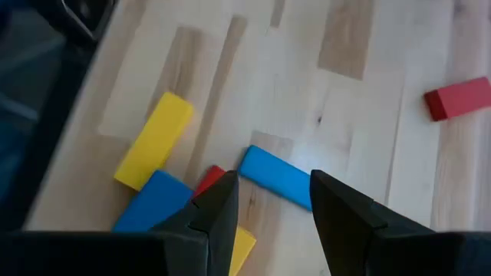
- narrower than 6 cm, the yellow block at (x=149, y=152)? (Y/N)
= Y
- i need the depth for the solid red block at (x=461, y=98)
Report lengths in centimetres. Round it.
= 23
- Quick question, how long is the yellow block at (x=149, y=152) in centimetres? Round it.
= 7
